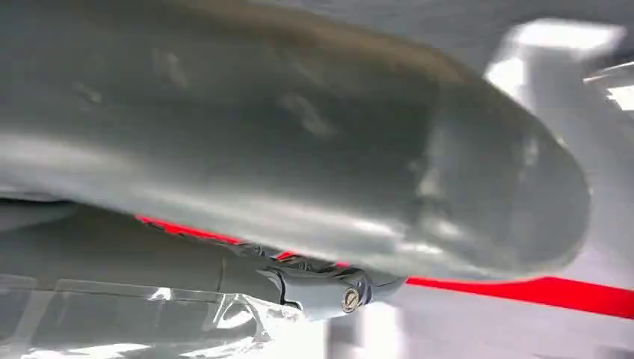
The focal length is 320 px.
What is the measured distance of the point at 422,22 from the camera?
1.015 metres

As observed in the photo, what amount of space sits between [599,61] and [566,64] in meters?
0.189

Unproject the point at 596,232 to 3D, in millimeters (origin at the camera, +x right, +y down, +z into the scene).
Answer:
(598, 108, 685)

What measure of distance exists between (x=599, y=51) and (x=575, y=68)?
0.158m

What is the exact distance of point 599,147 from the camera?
729mm

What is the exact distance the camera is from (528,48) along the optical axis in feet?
3.356

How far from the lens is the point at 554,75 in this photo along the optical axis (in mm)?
929

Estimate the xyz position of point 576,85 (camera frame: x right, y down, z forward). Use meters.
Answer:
(0.728, -0.271, 0.902)

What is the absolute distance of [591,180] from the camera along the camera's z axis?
2.345 ft

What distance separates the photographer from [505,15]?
0.986 m

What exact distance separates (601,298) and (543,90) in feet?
2.035

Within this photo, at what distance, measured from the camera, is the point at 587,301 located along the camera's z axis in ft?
1.728

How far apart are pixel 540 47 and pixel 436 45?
1.062 feet

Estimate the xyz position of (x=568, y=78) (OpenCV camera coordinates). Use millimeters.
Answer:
(723, -299, 922)

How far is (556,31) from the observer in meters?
0.985

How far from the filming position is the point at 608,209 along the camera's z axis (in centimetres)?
66.6
